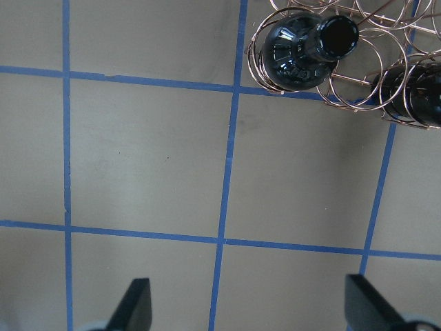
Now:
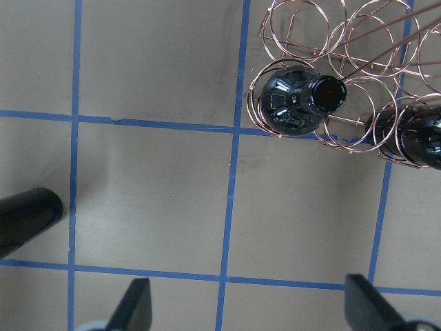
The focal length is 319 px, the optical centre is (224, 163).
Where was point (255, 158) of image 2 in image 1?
[255, 119]
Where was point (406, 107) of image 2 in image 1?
[416, 63]
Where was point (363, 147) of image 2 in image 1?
[368, 107]
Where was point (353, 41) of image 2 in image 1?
out of view
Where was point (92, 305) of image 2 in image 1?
[90, 265]
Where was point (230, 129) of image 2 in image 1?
[230, 87]
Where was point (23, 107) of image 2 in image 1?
[11, 62]
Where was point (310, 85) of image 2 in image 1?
[318, 28]
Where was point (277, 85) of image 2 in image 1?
[281, 34]
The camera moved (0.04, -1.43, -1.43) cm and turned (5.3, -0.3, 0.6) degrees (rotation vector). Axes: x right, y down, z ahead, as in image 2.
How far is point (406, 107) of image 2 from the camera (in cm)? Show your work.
In image 1: (416, 63)
Lens distortion: small
Without the rotation = (416, 63) rotated by (-5.3, 0.3, -0.6) degrees = (413, 92)
Shift in y = 92 - 107 = -15 px
Pixels from centre = 92 - 163 = -71 px
Depth = (focal length · move down - pixels from centre · move ahead) / shift = (319 · (-1.43) - (-71) · (-1.43)) / (-15) = (-456.17 - 101.53) / (-15) = -557.7 / (-15) = 37.2 cm
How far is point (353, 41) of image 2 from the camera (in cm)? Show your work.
In image 1: out of view, so can't triangulate
Depth ≈ 46.6 cm
